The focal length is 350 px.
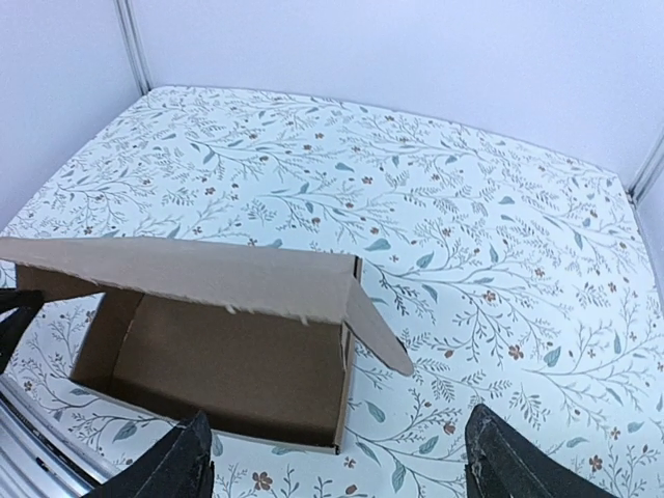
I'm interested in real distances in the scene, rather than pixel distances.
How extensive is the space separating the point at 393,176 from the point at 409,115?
0.650 feet

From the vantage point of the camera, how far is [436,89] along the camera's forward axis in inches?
23.55

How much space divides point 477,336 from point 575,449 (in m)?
0.172

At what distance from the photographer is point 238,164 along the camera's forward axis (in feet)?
1.789

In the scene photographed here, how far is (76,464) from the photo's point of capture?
0.829ft

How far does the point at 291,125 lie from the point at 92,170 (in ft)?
1.287

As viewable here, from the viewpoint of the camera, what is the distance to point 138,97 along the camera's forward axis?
78.5 cm

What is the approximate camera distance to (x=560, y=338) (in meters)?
0.349

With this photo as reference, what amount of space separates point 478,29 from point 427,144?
0.227 m

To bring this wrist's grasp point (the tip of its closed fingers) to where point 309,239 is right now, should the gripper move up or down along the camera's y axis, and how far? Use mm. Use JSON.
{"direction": "up", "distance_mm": 63}

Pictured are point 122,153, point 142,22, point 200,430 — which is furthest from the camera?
point 142,22

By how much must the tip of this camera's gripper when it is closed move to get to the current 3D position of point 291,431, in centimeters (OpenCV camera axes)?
(-4.1, 11.8, 20.3)

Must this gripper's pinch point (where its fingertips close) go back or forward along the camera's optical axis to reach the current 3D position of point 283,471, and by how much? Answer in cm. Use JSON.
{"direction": "forward", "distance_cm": 17.9}

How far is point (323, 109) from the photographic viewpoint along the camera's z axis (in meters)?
0.656

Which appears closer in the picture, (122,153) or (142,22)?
(122,153)

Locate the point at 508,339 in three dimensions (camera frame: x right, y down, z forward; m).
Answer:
(0.195, 0.103, 0.353)

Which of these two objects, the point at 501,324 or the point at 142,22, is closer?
the point at 501,324

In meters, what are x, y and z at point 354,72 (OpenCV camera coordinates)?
(0.040, -0.338, 0.626)

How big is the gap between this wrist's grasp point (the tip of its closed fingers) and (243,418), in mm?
252

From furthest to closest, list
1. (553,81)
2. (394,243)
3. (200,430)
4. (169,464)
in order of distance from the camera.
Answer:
1. (553,81)
2. (394,243)
3. (200,430)
4. (169,464)

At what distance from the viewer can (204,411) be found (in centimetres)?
30.6

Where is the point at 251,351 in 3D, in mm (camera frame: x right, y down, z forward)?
(-84, 107, 346)

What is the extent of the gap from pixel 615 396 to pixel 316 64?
732mm

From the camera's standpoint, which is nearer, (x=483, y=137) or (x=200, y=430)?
(x=200, y=430)

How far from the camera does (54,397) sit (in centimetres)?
29.4

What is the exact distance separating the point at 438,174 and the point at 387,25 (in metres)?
0.285

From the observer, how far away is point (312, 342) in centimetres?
35.3
